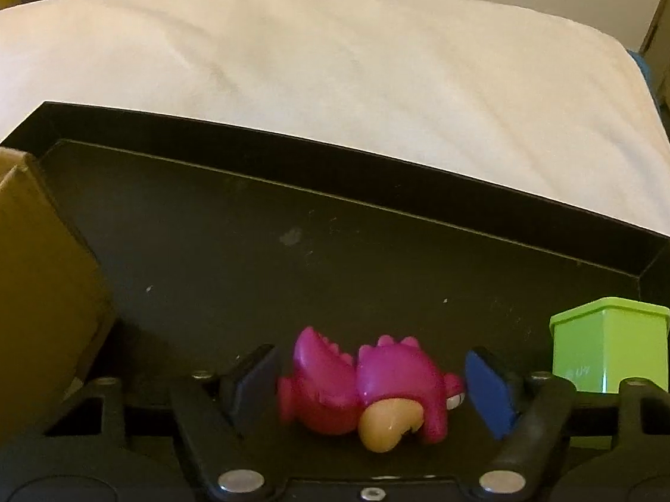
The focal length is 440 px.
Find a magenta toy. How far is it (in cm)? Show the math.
Position in the image: (385, 395)
Opposite edges: (293, 361), (446, 412)
Apparent span = sqrt((446 - 293)^2 + (412 - 361)^2) = 161 px
Physical span ≈ 4.9 cm
Distance from the camera = focal length * physical span / apparent span = 440 * 4.9 / 161 = 13.4 cm
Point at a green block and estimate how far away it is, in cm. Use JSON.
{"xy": [606, 342], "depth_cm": 14.0}
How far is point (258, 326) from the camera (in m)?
0.189
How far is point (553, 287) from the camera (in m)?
0.206
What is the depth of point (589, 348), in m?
0.146
